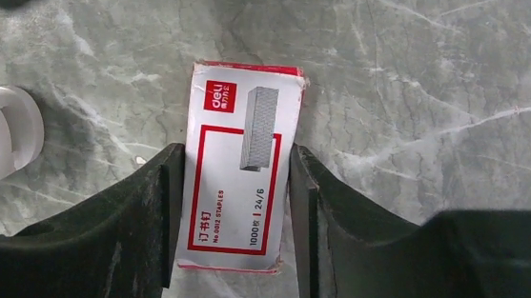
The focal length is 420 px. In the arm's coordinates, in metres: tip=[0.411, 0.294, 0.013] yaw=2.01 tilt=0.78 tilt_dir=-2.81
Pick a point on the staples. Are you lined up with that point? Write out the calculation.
Staples: pixel (247, 168)
Spot straight below the gripper: (237, 155)
Error right in the image: about 0.002 m
Error up in the image: about -0.002 m
Image right, in the arm's axes = (cos(yaw), sin(yaw)) = (cos(2.01), sin(2.01)) = (-0.425, 0.905)
Image up, in the arm's axes = (-sin(yaw), cos(yaw)) = (-0.905, -0.425)
Move = error right * image right + error up * image up = 0.002 * (-0.425, 0.905) + (-0.002) * (-0.905, -0.425) = (0.001, 0.003) m
Goal = tip + move = (0.411, 0.294) + (0.001, 0.003) = (0.412, 0.297) m
Distance to move = sqrt(0.001^2 + 0.003^2) = 0.003 m
Lined up (within 0.02 m)? 0.003 < 0.02, so yes
